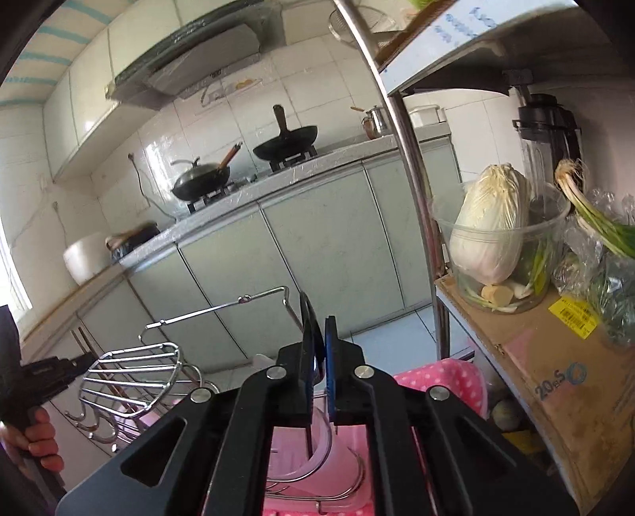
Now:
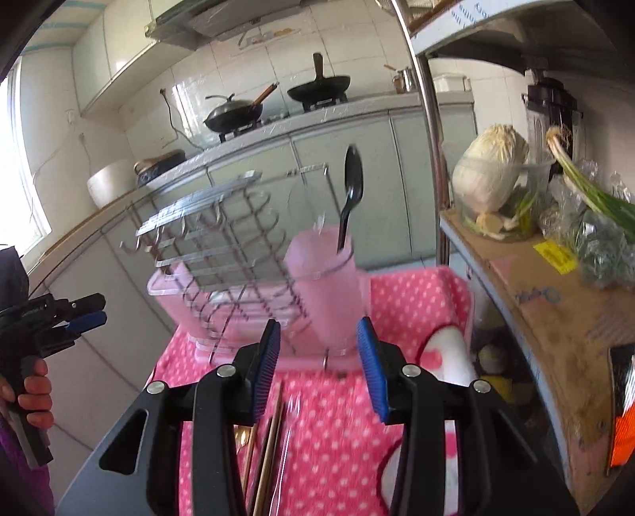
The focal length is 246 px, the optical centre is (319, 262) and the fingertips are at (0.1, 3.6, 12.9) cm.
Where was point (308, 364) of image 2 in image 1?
[300, 507]
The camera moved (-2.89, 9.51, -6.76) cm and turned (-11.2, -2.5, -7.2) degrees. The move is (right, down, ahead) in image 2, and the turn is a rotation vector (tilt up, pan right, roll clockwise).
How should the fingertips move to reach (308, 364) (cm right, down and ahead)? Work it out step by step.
In image 1: (300, 507)
Lens distortion: too large to triangulate
Depth by eye ≈ 27.1 cm
Right of the camera ≈ -1.3 cm
Down from the camera ≈ 12.1 cm
From the fingertips = (right, down, depth) − fingertips = (-1.3, 12.1, 27.1) − (0.1, 3.6, 12.9) = (-1.4, 8.5, 14.2) cm
If I closed now, would that point be between the fingertips? no
